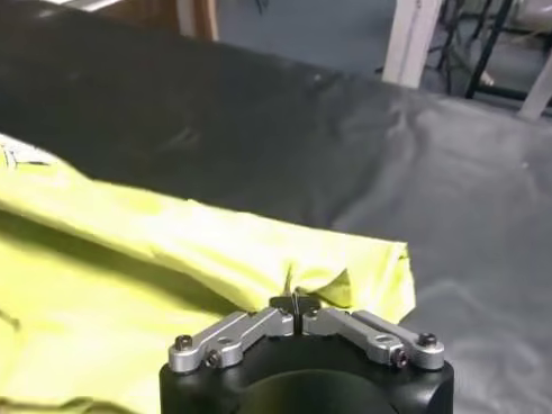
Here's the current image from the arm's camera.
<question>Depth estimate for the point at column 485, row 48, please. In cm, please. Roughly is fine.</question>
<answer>191 centimeters</answer>
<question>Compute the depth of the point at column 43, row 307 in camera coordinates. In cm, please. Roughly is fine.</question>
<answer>27 centimeters</answer>
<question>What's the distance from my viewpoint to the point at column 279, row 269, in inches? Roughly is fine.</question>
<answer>11 inches</answer>
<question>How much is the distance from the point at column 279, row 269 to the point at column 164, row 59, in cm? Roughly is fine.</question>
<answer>45 centimeters</answer>
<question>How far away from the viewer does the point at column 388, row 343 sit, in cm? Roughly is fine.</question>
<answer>15 centimeters</answer>
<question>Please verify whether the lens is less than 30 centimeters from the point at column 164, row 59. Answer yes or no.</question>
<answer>no</answer>
